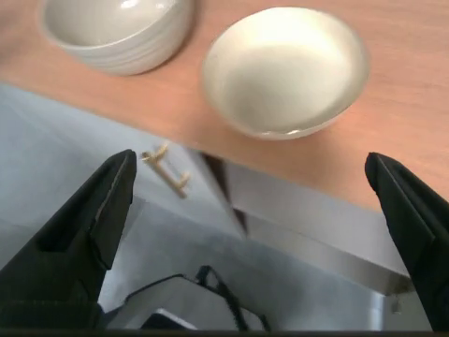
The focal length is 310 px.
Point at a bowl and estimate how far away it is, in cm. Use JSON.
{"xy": [115, 28], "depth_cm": 33.9}
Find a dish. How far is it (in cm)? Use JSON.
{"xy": [286, 70], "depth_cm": 29.1}
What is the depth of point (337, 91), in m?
0.273
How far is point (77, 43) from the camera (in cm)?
30.1
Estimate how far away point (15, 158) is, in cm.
60.3
